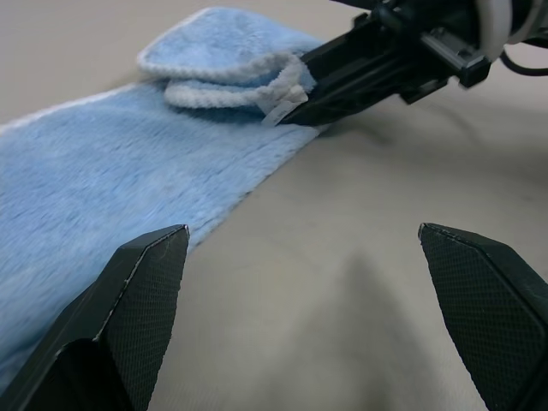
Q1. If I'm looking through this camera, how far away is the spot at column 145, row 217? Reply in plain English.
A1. Looks like 13.1 centimetres.

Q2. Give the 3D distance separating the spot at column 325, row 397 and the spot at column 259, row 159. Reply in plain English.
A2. About 10.7 centimetres apart.

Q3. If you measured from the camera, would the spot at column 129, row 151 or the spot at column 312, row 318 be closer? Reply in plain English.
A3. The spot at column 312, row 318, by the look of it.

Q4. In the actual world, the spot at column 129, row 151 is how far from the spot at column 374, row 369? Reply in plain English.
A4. About 13.6 centimetres apart.

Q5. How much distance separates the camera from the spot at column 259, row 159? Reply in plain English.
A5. I'd say 16.7 centimetres.

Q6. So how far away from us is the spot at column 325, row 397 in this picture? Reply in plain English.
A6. I'd estimate 10.2 centimetres.

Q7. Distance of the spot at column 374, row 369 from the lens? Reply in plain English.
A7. About 10.8 centimetres from the camera.

